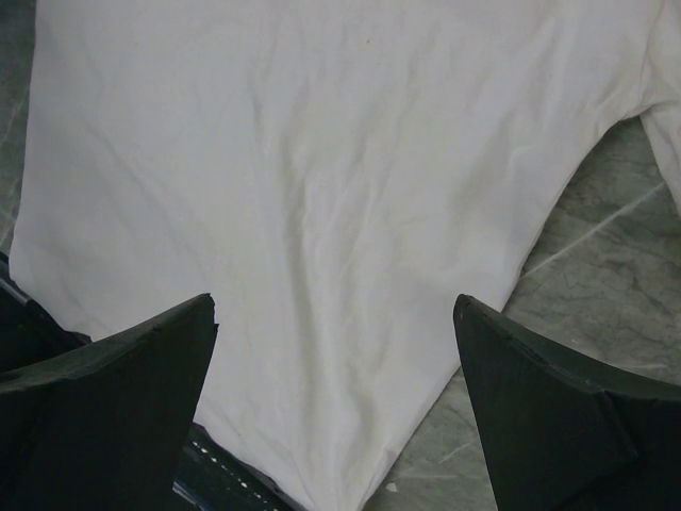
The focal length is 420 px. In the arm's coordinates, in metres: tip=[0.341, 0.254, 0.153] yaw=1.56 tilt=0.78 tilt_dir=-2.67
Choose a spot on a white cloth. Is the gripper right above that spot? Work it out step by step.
White cloth: at (336, 165)
Where the gripper would land: (429, 243)
Error right in the image ≈ -0.065 m
Error up in the image ≈ 0.049 m
Image right, in the arm's axes = (cos(yaw), sin(yaw)) = (cos(1.56), sin(1.56)) = (0.011, 1.000)
Image up, in the arm's axes = (-sin(yaw), cos(yaw)) = (-1.000, 0.011)
Move = error right * image right + error up * image up = -0.065 * (0.011, 1.000) + 0.049 * (-1.000, 0.011) = (-0.050, -0.064) m
Goal = tip + move = (0.341, 0.254) + (-0.050, -0.064) = (0.291, 0.190) m
Length of the move = sqrt((-0.050)^2 + (-0.064)^2) = 0.081 m
Lined up (within 0.02 m)? 0.081 >= 0.02, so no
